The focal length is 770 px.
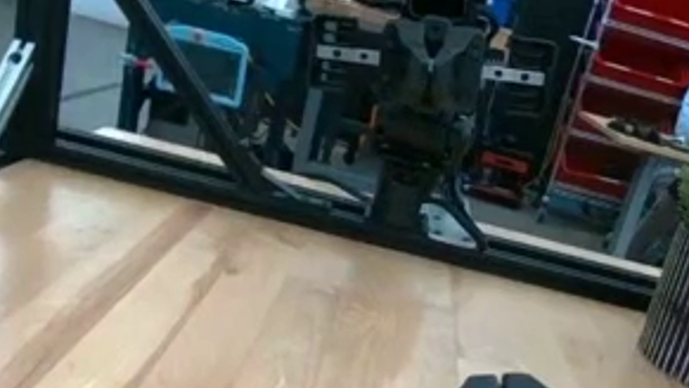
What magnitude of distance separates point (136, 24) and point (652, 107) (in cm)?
375.9

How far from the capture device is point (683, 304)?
58.4 centimetres

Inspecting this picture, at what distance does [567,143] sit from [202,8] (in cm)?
223.0

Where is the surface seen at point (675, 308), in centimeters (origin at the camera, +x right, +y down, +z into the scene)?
(26.9, 9.3, 59.2)

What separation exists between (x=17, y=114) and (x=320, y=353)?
0.409 meters

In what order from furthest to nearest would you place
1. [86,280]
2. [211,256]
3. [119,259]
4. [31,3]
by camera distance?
[31,3] → [211,256] → [119,259] → [86,280]

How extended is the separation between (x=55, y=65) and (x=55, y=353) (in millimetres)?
387

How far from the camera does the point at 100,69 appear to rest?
12.006ft

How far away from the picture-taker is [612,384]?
0.556 m

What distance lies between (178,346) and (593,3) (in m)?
4.132

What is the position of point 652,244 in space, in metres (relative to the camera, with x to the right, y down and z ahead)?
(1.463, 0.241, 3.501)

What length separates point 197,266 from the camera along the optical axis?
60.1 centimetres

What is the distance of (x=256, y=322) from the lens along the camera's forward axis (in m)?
0.527

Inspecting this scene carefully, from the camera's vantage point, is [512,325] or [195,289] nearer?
[195,289]

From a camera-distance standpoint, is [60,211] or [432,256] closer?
[60,211]

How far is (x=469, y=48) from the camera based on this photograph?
0.554 m

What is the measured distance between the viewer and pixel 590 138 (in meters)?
3.981

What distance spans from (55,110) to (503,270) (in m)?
0.454

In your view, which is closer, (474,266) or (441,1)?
(441,1)

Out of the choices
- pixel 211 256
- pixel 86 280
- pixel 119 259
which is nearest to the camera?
pixel 86 280

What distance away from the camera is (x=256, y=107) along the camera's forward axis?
2.777m

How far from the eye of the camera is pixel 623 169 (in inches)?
155.72

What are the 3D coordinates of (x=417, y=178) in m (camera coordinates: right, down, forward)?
(0.072, -0.013, 0.741)
